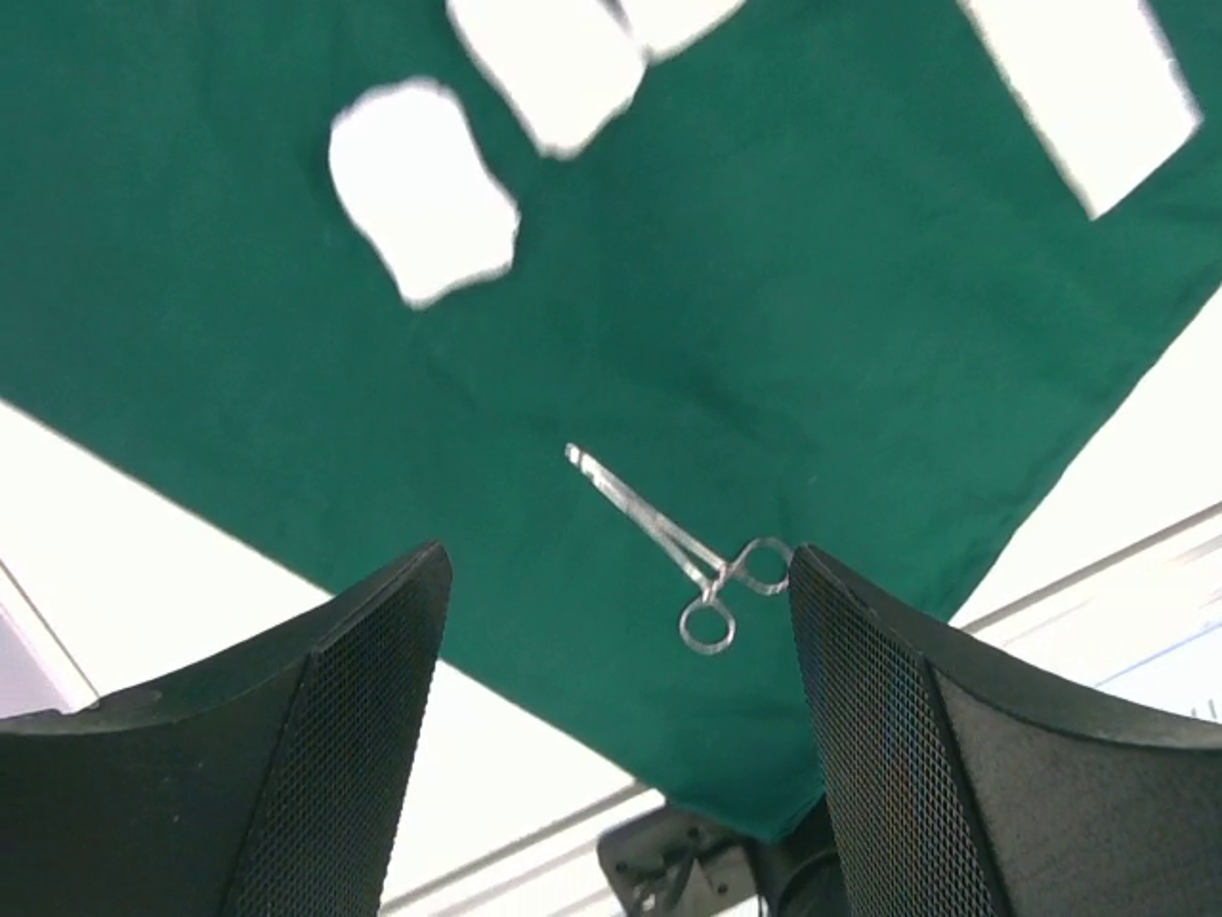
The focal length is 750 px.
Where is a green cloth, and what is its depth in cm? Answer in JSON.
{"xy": [816, 297], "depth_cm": 33.1}
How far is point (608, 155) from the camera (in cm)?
30.5
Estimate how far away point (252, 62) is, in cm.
28.0
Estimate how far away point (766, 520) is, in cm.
35.3
